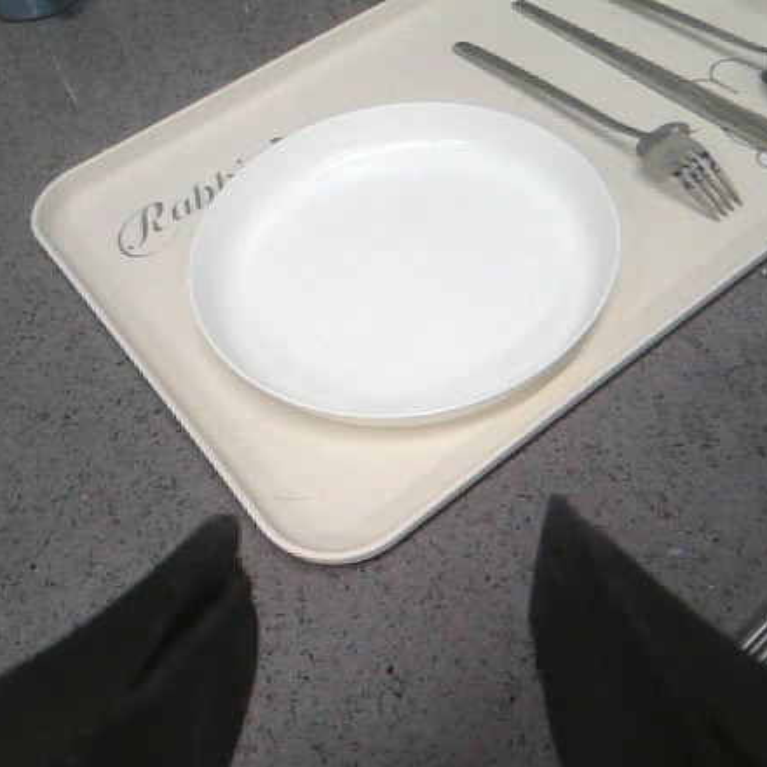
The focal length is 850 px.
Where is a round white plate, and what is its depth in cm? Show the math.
Pixel: (405, 260)
Edge pixels: (190, 263), (616, 263)
Size in pixels = 616 - 190 = 426 px
Physical size ≈ 17.9 cm
Depth = focal length × physical size / size in pixels = 850 × 17.9 / 426 = 35.7 cm
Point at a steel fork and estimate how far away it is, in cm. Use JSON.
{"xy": [668, 149], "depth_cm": 39.0}
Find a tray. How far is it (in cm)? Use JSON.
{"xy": [335, 492], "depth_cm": 31.6}
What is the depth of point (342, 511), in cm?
31.1
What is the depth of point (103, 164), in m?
0.43
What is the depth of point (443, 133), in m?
0.41
